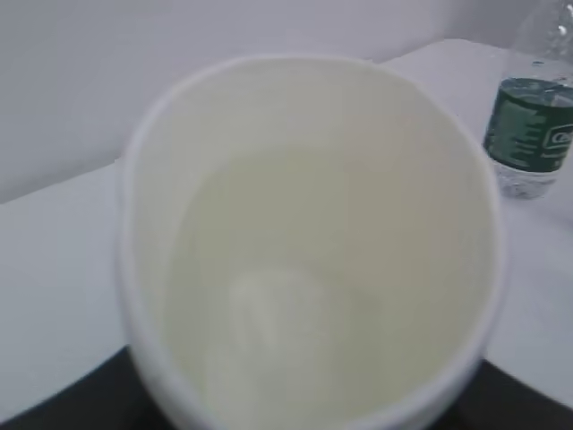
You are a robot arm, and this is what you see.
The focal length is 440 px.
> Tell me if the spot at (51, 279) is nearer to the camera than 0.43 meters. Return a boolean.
true
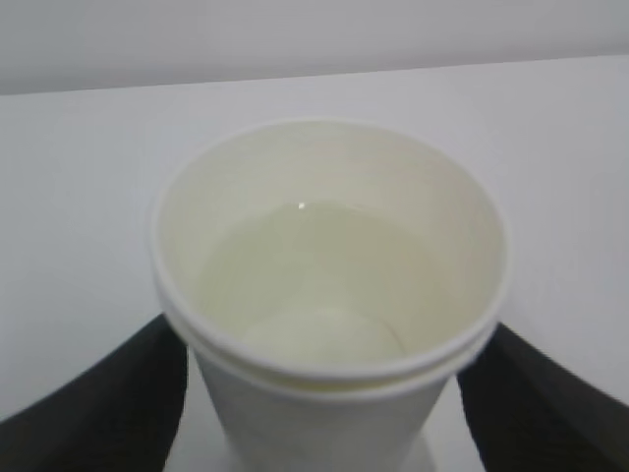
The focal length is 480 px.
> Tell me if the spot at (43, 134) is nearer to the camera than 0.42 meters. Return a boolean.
true
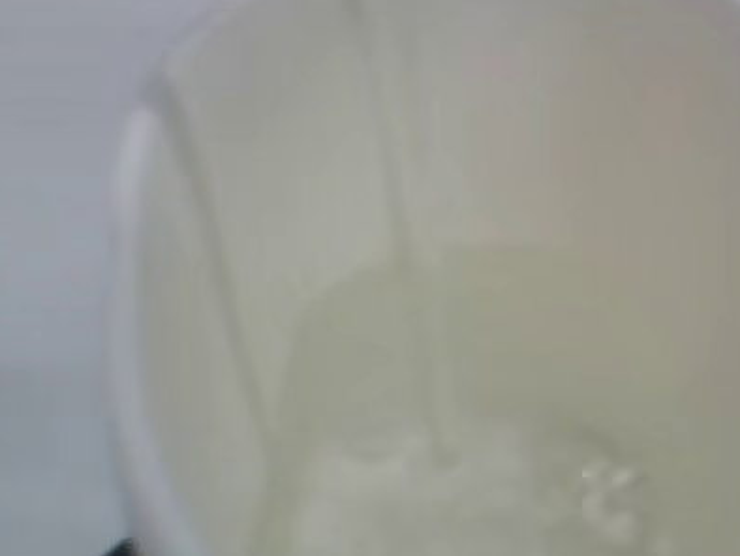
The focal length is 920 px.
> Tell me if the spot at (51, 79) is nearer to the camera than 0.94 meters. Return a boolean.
true
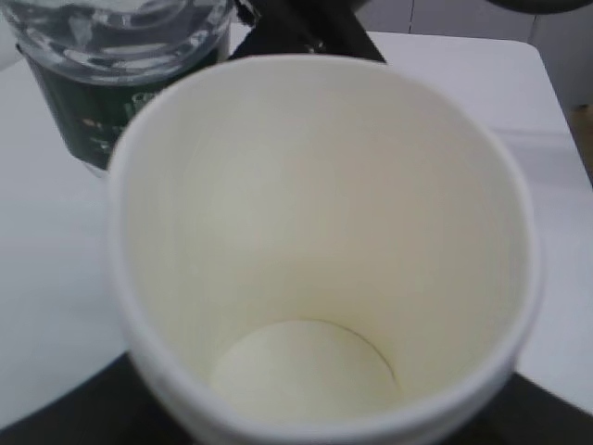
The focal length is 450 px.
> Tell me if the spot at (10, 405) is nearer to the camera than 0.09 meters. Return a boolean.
false
